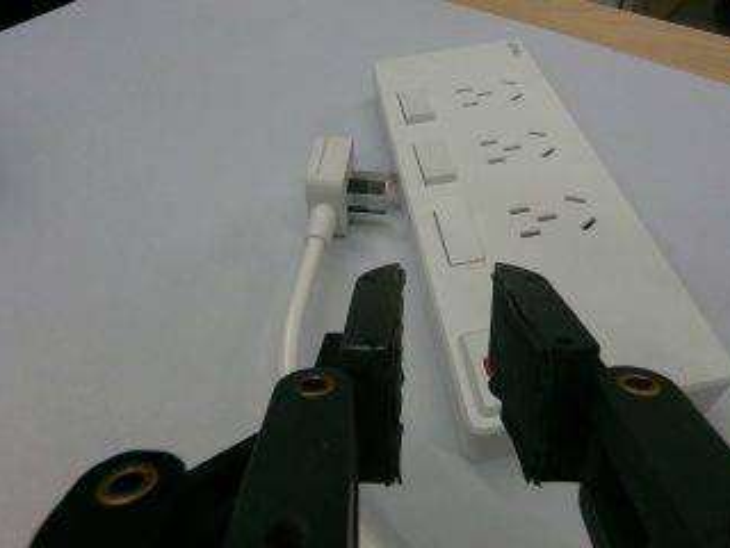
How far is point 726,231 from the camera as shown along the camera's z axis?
0.673 feet

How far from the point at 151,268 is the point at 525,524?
0.19 m

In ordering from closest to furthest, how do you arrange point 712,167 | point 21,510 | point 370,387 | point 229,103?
point 370,387, point 21,510, point 712,167, point 229,103

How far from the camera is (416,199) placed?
20.6 centimetres

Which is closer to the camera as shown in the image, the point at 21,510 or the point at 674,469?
the point at 674,469

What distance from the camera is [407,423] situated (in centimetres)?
17.3

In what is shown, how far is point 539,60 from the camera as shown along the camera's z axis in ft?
1.01

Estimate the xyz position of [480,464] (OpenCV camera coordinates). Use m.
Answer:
(0.038, 0.063, 0.161)

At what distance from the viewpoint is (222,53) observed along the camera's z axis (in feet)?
1.18

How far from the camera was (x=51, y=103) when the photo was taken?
34.3cm

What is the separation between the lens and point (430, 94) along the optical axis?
251 millimetres

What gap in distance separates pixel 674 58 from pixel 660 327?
0.822 feet

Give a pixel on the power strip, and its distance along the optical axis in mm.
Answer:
(560, 229), 185 mm

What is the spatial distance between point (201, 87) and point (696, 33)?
0.34 meters

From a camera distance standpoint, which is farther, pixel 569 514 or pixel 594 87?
pixel 594 87

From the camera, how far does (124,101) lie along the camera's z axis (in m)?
0.33

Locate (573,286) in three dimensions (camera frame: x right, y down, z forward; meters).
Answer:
(0.073, 0.004, 0.169)
